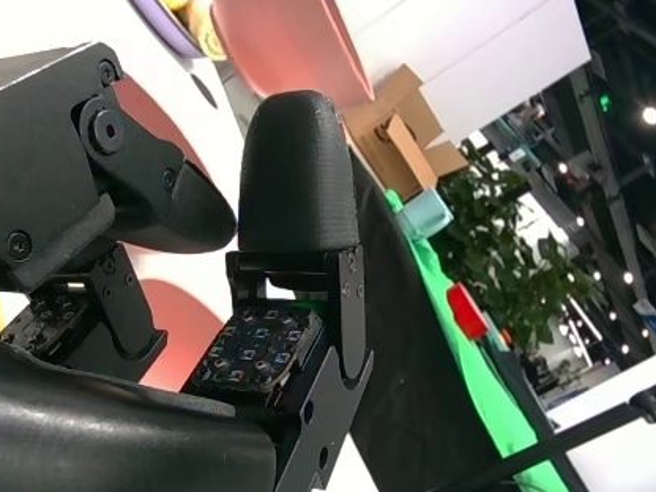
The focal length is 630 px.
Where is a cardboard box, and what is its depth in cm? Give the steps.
Pixel: (395, 131)
Edge pixels: (375, 92), (434, 185)
Size in the image = sqrt((434 - 375)^2 + (185 - 92)^2) = 110 px
Real size: about 41.3 cm
Depth = focal length * real size / size in the image = 630 * 41.3 / 110 = 236.5 cm
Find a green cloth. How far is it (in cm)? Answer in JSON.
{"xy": [506, 423], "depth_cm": 94.3}
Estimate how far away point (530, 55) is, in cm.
247.5
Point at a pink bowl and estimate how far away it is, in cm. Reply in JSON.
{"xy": [281, 30], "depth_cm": 32.1}
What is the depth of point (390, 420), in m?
0.956
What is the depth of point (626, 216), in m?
4.703
